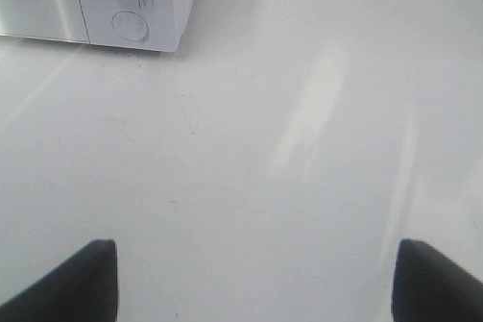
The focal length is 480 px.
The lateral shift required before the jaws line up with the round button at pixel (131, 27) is 12.1 cm to the left.
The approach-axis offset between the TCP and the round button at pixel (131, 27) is 40.5 cm.
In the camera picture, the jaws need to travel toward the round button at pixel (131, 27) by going up.
